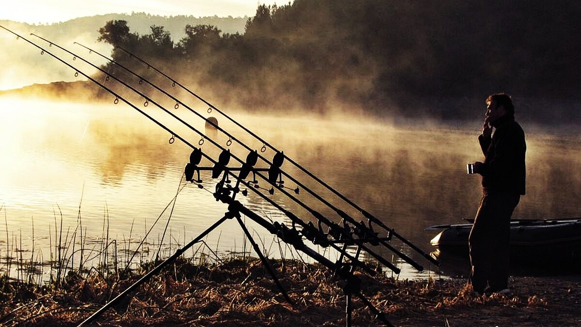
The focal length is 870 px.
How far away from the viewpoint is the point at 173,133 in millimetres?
6199

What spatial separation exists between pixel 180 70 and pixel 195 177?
61.8 meters

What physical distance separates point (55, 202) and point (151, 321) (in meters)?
9.57

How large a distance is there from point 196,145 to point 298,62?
124 ft

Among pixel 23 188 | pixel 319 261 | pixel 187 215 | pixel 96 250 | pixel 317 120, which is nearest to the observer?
pixel 319 261

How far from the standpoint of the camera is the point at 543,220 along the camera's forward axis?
11.1 metres

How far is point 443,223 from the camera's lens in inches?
582

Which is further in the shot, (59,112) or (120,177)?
(59,112)

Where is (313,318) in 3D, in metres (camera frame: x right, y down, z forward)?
(0.17, 1.12, 6.31)

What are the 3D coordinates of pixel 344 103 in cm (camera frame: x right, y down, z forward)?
(352, -395, 5728)

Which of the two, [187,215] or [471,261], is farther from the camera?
[187,215]

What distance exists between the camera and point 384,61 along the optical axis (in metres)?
61.5

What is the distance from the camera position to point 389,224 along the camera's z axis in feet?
46.0

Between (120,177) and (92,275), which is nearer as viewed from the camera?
(92,275)

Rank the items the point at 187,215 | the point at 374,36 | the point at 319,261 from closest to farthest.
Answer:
the point at 319,261 → the point at 187,215 → the point at 374,36

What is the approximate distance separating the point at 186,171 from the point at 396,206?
1158 cm

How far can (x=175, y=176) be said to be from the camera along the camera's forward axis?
67.3 ft

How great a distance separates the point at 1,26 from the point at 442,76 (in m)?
49.2

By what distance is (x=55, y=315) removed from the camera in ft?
19.4

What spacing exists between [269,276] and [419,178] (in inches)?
578

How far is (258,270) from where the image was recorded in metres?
8.29

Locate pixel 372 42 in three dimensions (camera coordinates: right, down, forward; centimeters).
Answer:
(610, -902, 6506)

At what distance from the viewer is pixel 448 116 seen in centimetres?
5003
